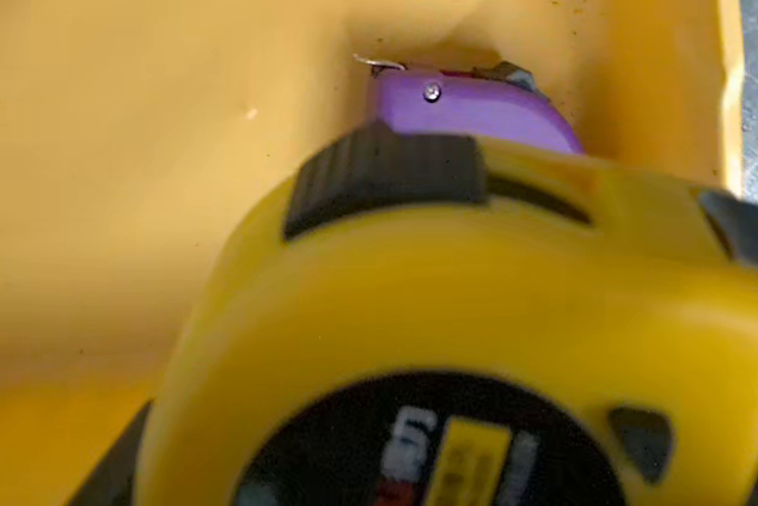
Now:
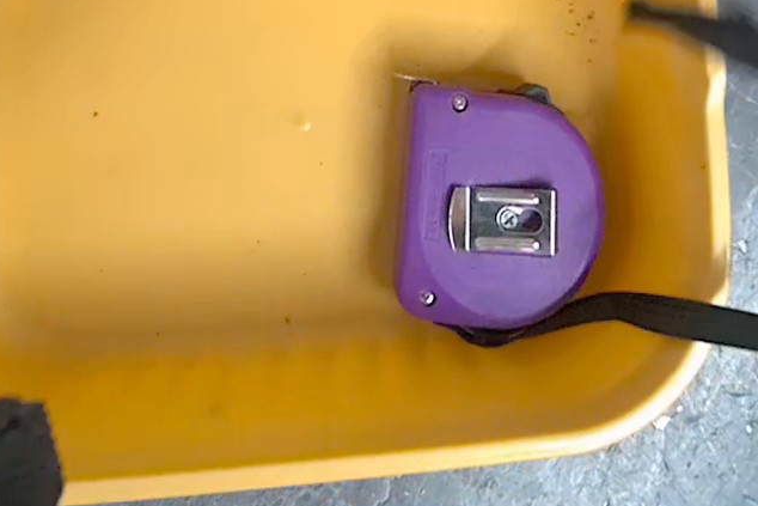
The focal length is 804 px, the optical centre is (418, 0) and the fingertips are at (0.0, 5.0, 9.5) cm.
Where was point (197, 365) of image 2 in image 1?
[129, 392]
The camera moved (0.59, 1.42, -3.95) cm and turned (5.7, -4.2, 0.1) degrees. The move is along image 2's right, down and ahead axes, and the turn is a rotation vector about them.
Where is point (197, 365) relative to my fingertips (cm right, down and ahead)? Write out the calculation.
In image 1: (129, 392)
Lens distortion: small
Without the rotation = (129, 392) rotated by (-5.7, 4.2, -0.1) degrees = (181, 486)
Parallax in y = 486 − 365 = 121 px
Pixels from centre = 486 − 0 = 486 px
Depth = (focal length × move down − pixels from centre × move ahead) ÷ parallax = (804 × 1.42 − 486 × (-3.95)) ÷ 121 = (1141.68 − (-1919.7)) ÷ 121 = 3061.38 ÷ 121 = 25.3 cm
Right of the camera ≈ -6.9 cm
Down from the camera ≈ 10.8 cm
From the fingertips = (right, down, depth) − fingertips = (-6.9, 10.8, 25.3) − (0.0, 5.0, 9.5) = (-6.9, 5.8, 15.8) cm
Would the fingertips close on that exact spot? no
